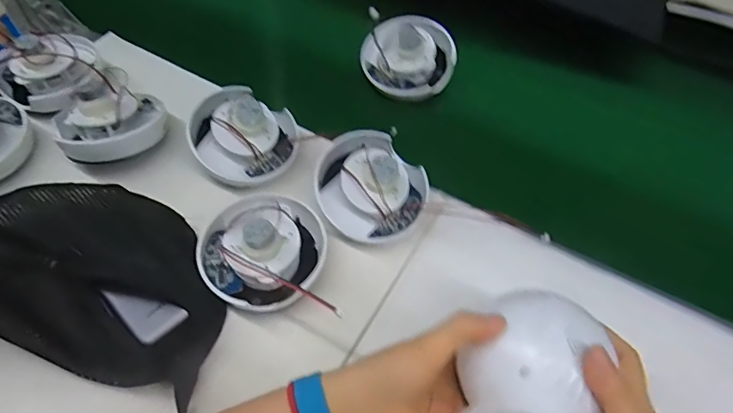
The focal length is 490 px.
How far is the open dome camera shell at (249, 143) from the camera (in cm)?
49.2
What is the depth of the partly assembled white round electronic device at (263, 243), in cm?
42.2
